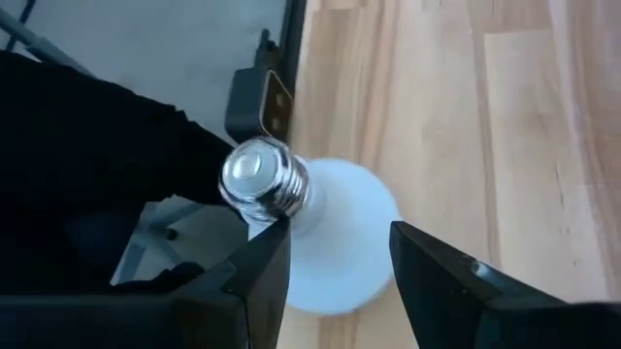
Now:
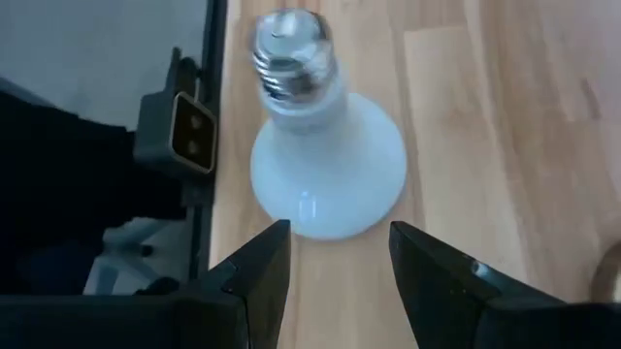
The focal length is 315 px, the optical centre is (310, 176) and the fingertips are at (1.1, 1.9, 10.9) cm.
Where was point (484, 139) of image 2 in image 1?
[565, 142]
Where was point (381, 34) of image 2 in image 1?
[461, 36]
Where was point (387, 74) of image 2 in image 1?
[465, 73]
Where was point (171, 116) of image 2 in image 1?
[262, 91]
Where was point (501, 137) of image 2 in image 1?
[583, 141]
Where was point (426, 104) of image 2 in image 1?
[504, 105]
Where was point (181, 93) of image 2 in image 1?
[272, 70]
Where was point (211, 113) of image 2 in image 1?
[290, 95]
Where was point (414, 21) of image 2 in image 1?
[496, 23]
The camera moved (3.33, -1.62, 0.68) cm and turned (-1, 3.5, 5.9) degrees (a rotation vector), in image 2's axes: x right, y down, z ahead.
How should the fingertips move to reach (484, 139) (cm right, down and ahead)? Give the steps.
Match in image 1: (565, 142)
Lens distortion: small
With the camera's turn undone = (565, 142) rotated by (1, -3.5, -5.9) degrees = (530, 114)
Parallax in x = 530 - 484 = 46 px
Pixels from centre = 530 - 310 = 220 px
Depth = (focal length × move right - pixels from centre × move ahead) / parallax = (315 × 3.33 - 220 × 0.68) / 46 = (1048.95 - 149.6) / 46 = 899.35 / 46 = 19.6 cm
Right of the camera = (x - centre x) × depth / focal length = (484 - 310) × 19.6 / 315 = 10.8 cm
Down from the camera = (y - centre y) × depth / focal length = (139 - 176) × 19.6 / 315 = -2.3 cm
Offset = (right, down, depth) - fingertips = (10.8, -2.3, 19.6) - (1.1, 1.9, 10.9) = (9.7, -4.2, 8.7) cm
Between the fingers? no
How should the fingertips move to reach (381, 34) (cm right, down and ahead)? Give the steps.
Match in image 1: (461, 36)
Lens distortion: small
With the camera's turn undone = (461, 36) rotated by (1, -3.5, -5.9) degrees = (424, 19)
Parallax in x = 424 - 381 = 43 px
Pixels from centre = 424 - 310 = 114 px
Depth = (focal length × move right - pixels from centre × move ahead) / parallax = (315 × 3.33 - 114 × 0.68) / 43 = (1048.95 - 77.52) / 43 = 971.43 / 43 = 22.6 cm
Right of the camera = (x - centre x) × depth / focal length = (381 - 310) × 22.6 / 315 = 5.1 cm
Down from the camera = (y - centre y) × depth / focal length = (34 - 176) × 22.6 / 315 = -10.2 cm
Offset = (right, down, depth) - fingertips = (5.1, -10.2, 22.6) - (1.1, 1.9, 10.9) = (4.0, -12.1, 11.7) cm
Between the fingers? no
